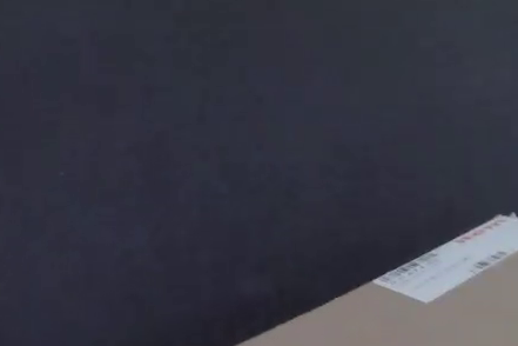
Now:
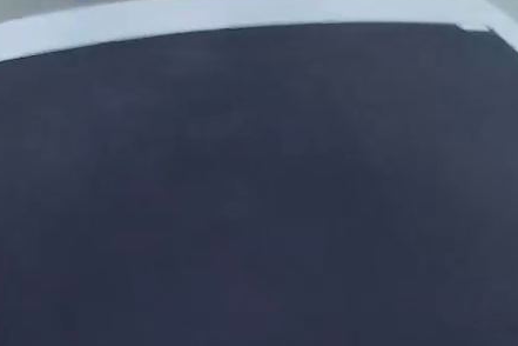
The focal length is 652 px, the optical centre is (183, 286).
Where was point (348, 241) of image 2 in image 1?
[217, 32]
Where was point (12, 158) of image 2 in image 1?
out of view
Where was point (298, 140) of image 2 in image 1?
out of view
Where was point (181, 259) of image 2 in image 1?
[6, 92]
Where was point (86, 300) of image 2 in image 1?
out of view
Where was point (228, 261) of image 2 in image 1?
[62, 84]
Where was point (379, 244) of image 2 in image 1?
[260, 30]
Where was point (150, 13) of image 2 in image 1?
out of view
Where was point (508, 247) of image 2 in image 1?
[437, 23]
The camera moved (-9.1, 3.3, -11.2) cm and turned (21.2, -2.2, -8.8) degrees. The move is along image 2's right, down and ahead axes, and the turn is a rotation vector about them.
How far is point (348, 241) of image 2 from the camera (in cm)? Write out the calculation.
In image 1: (217, 32)
Lens distortion: too large to triangulate
Depth ≈ 55.1 cm
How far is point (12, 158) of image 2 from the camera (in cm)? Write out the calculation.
In image 1: out of view, so can't triangulate
Depth ≈ 64.5 cm
